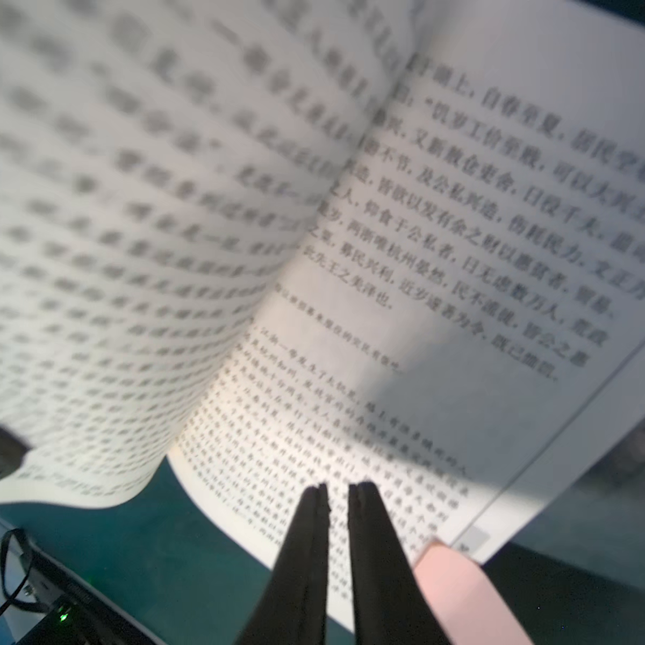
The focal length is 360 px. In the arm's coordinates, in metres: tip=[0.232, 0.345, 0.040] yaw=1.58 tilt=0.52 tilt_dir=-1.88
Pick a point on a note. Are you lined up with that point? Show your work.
Note: at (454, 587)
Going straight down, the gripper lands at: (367, 457)
Gap right in the picture: about 0.031 m
Gap up in the picture: about -0.034 m
Picture right, in the arm's axes = (cos(yaw), sin(yaw)) = (cos(1.58), sin(1.58)) = (-0.009, 1.000)
Picture up, in the arm's axes = (-sin(yaw), cos(yaw)) = (-1.000, -0.009)
Move = gap right * picture right + gap up * picture up = 0.031 * (-0.009, 1.000) + (-0.034) * (-1.000, -0.009) = (0.034, 0.031) m
Goal = tip + move = (0.232, 0.345) + (0.034, 0.031) = (0.266, 0.376) m
Length of the move = sqrt(0.034^2 + 0.031^2) = 0.046 m
Lined up (within 0.02 m)? 0.046 >= 0.02, so no
